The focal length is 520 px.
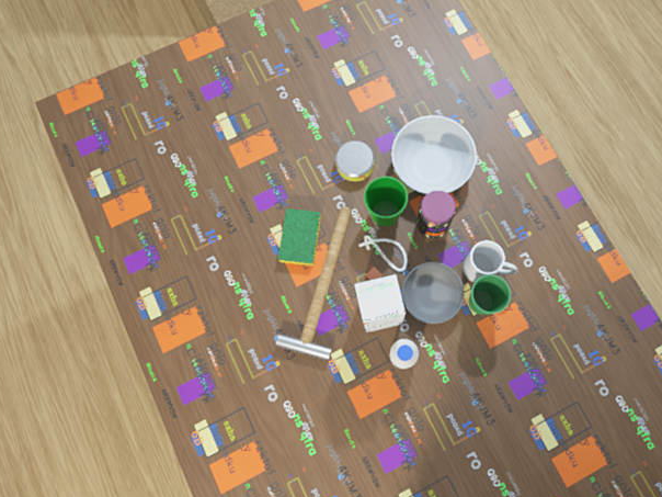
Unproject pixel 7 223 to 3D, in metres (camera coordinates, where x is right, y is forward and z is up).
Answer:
(-1.260, 2.214, 0.099)

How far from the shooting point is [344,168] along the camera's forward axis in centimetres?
113.4

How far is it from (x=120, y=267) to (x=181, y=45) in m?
0.538

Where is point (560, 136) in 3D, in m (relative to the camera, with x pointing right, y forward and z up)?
(0.948, 2.082, 0.463)

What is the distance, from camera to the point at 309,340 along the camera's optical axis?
106.7 centimetres

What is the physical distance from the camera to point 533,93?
2138mm

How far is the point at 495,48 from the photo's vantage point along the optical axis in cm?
220.4

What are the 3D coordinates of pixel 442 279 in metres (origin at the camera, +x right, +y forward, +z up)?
(0.234, 1.084, -0.065)

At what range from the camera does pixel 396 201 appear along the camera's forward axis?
111.8 centimetres

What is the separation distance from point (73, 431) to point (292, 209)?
1.405 meters

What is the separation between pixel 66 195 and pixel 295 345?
156.4cm

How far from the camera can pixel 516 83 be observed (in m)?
2.156

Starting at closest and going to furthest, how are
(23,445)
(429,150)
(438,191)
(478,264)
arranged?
(438,191), (478,264), (429,150), (23,445)

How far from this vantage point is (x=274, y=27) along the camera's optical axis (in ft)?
4.179

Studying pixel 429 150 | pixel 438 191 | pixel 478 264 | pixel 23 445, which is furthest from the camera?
pixel 23 445

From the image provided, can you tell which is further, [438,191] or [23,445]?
[23,445]

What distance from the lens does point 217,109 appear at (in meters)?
1.235

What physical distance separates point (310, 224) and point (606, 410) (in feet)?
2.339

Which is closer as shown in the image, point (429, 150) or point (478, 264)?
point (478, 264)

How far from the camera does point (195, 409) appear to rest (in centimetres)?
107.9

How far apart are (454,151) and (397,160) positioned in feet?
0.437

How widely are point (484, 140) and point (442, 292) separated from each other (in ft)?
1.187
